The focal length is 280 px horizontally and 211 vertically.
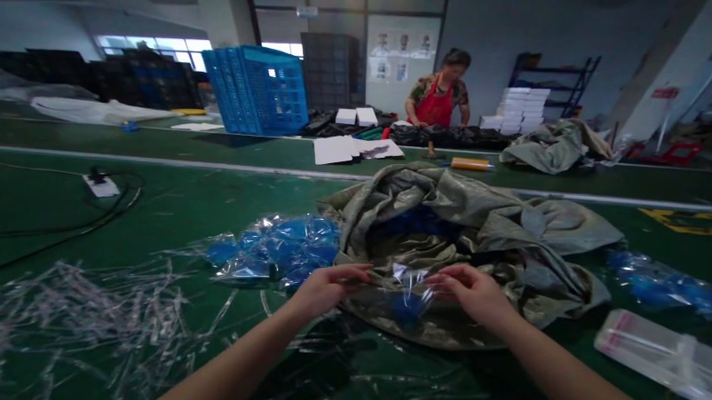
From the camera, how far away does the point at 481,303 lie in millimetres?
324

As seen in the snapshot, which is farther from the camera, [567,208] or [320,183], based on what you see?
[320,183]

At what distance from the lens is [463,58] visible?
2.01 m

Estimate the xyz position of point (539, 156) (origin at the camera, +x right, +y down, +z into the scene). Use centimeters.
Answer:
(83.1, -26.0, 119.8)

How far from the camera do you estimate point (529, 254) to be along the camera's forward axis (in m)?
0.47

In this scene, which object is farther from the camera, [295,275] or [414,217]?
[414,217]

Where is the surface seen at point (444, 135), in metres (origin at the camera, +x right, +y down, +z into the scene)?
(0.560, -0.532, 1.737)

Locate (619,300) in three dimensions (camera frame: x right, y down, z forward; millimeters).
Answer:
(505, 254, 451)

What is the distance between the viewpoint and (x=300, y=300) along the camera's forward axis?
34.2cm

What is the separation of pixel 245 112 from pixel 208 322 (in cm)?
158.8

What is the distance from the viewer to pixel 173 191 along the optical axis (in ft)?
3.06

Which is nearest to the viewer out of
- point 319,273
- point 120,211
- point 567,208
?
point 319,273

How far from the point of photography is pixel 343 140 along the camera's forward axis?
4.727ft

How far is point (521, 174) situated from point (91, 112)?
8.274 feet

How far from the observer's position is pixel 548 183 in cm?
130.4

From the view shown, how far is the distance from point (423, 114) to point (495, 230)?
6.940 feet

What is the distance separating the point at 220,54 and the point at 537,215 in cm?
176.0

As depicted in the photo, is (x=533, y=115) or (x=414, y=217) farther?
(x=533, y=115)

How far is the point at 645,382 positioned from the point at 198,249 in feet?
2.61

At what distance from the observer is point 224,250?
0.59 meters

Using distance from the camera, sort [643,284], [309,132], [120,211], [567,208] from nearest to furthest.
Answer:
[643,284]
[567,208]
[120,211]
[309,132]

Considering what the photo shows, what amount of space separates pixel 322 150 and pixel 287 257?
960 millimetres

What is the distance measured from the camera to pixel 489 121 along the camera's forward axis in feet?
6.71
